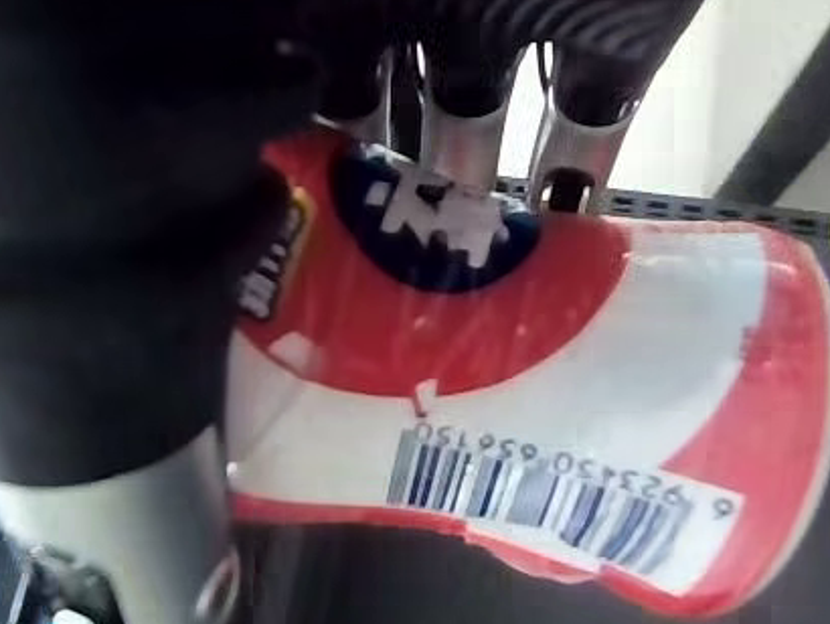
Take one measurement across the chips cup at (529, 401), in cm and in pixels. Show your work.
Actual size ≈ 5.3 cm
Opposite edges: (495, 556), (571, 215)
Apparent size = √((571 − 495)² + (556 − 215)²) = 349 px
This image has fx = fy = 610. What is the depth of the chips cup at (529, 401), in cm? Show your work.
Distance from the camera = focal length × actual size ÷ apparent size = 610 × 5.3 ÷ 349 = 9.3 cm
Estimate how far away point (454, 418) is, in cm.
8.7
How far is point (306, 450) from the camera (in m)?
0.090
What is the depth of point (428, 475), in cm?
9.0
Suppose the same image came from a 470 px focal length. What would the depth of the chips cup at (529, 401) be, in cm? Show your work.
Distance from the camera = focal length × actual size ÷ apparent size = 470 × 5.3 ÷ 349 = 7.1 cm
